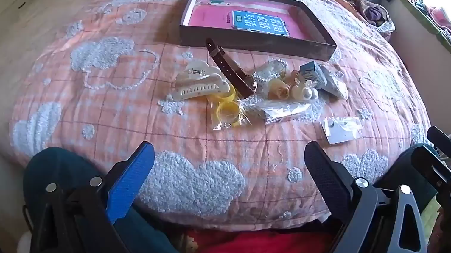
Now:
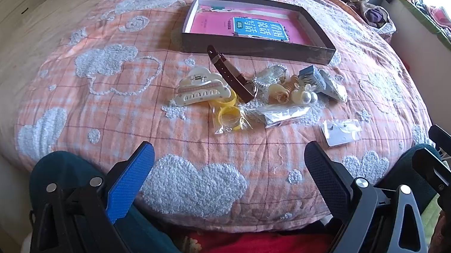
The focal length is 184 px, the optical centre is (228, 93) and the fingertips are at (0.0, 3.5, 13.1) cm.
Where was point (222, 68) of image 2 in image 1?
[221, 62]
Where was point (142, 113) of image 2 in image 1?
[138, 108]
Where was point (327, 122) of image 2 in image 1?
[328, 119]
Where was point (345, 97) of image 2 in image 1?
[345, 94]
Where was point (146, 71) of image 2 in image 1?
[142, 65]
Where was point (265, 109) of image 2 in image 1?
[265, 105]
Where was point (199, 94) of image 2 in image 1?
[196, 88]
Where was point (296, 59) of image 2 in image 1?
[296, 54]
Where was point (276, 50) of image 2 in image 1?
[276, 45]
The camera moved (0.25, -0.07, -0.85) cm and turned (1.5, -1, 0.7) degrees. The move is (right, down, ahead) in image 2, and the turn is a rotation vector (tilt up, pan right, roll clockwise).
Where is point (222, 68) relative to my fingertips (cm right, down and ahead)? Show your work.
Match in image 1: (221, 62)
Lens distortion: small
With the camera's turn undone = (221, 62) rotated by (-1.5, 1, -0.7) degrees = (224, 67)
Shift in x = 224 − 222 = 2 px, too small to triangulate
Depth by eye ≈ 25.2 cm
Right of the camera = (x − centre x) × depth ÷ focal length = (222 − 228) × 25.2 ÷ 184 = -0.8 cm
Down from the camera = (y − centre y) × depth ÷ focal length = (68 − 93) × 25.2 ÷ 184 = -3.4 cm
Offset = (right, down, depth) − fingertips = (-0.8, -3.4, 25.2) − (0.0, 3.5, 13.1) = (-0.8, -6.9, 12.1) cm
Between the fingers? no
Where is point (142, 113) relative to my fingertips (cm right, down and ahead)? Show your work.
Match in image 1: (138, 108)
Lens distortion: small
With the camera's turn undone = (138, 108) rotated by (-1.5, 1, -0.7) degrees = (142, 114)
Shift in y = 114 − 113 = 1 px, too small to triangulate
Depth by eye ≈ 23.6 cm
Right of the camera ≈ -12.0 cm
Down from the camera ≈ 2.8 cm
Offset = (right, down, depth) − fingertips = (-12.0, 2.8, 23.6) − (0.0, 3.5, 13.1) = (-12.0, -0.7, 10.5) cm
Between the fingers? no
